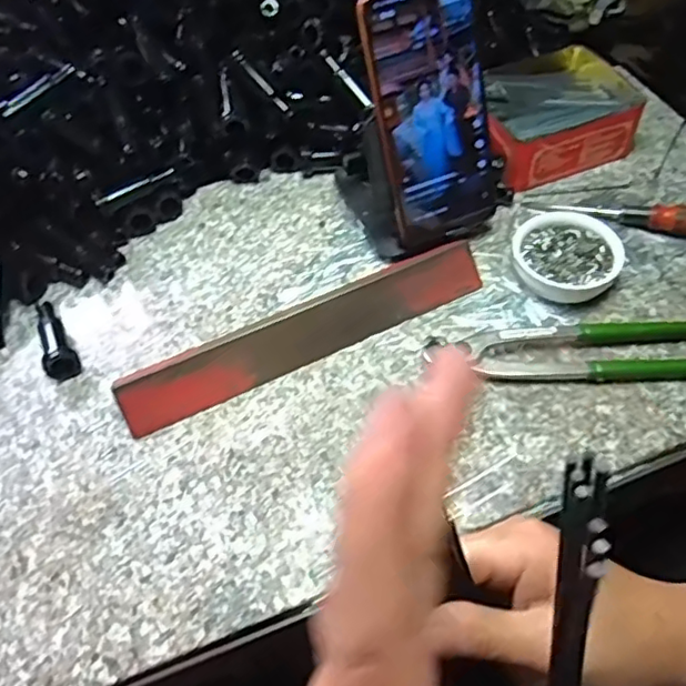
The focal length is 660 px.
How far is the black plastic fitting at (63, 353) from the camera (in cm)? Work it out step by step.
Edges: (39, 303), (67, 380)
True size ≈ 5.6 cm
Size in pixels = √((67 − 39)² + (380 − 303)²) = 82 px
Distance from the camera = focal length × true size / size in pixels = 660 × 5.6 / 82 = 45.1 cm
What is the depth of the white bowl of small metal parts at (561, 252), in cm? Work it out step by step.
Edges: (512, 258), (625, 258)
True size ≈ 8.0 cm
Size in pixels = 625 − 512 = 113 px
Distance from the camera = focal length × true size / size in pixels = 660 × 8.0 / 113 = 46.7 cm
